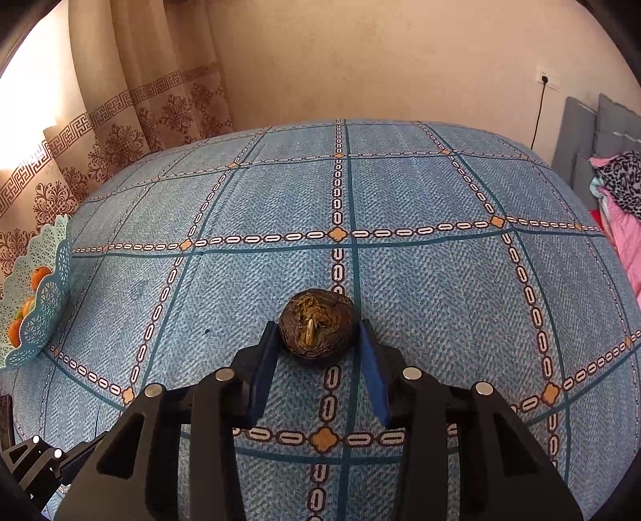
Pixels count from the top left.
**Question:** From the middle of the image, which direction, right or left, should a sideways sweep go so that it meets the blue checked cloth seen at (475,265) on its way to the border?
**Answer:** right

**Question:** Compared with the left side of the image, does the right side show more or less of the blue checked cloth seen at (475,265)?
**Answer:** more

